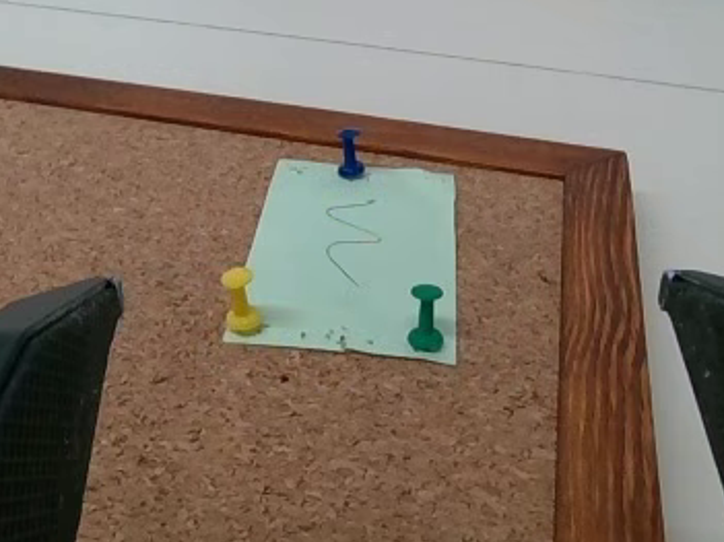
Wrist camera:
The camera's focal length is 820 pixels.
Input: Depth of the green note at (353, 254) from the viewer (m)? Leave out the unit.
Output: 0.200
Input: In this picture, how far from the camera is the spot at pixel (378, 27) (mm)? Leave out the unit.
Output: 341
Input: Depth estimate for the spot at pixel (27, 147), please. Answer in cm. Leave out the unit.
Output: 23.1
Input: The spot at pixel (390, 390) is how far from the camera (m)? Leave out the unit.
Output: 0.167
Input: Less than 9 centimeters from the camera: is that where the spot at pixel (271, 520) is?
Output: No.
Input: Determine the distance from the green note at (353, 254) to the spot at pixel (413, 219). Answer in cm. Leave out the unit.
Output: 2.3
